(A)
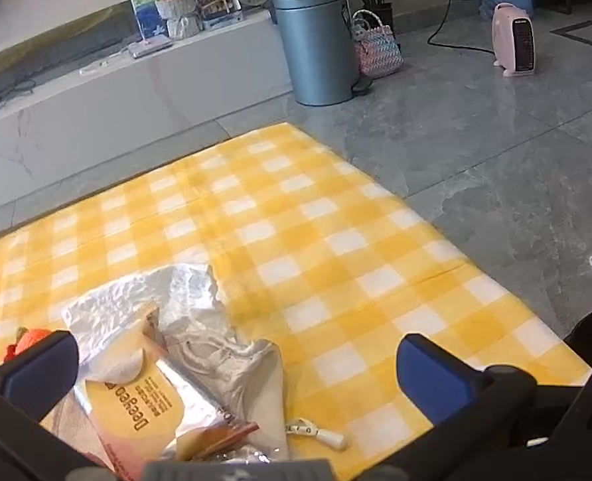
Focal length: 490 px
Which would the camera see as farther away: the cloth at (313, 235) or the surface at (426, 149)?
The surface at (426, 149).
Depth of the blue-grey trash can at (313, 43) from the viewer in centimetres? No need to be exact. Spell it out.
One hundred fifty-two centimetres.
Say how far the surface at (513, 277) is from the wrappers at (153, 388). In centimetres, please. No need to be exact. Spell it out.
Eighty centimetres.
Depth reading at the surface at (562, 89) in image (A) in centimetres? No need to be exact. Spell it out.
One hundred forty-four centimetres.
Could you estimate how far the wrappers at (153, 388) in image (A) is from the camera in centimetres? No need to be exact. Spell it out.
Twenty-six centimetres.
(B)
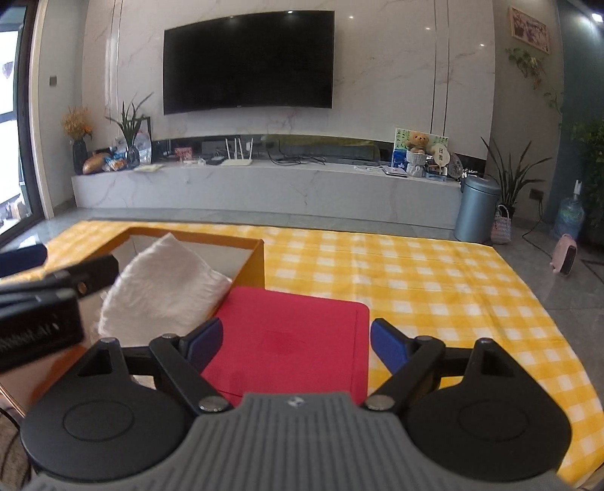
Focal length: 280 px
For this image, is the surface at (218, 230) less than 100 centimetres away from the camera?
Yep.
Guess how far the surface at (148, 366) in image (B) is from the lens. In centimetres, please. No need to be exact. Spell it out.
Eight centimetres.
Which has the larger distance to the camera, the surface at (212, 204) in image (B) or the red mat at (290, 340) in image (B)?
The surface at (212, 204) in image (B).
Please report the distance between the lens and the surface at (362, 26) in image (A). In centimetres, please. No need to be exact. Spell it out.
One hundred seventy-seven centimetres.
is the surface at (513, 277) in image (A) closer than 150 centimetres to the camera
Yep.
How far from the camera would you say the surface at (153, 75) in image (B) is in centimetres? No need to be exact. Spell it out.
One hundred sixty-six centimetres.
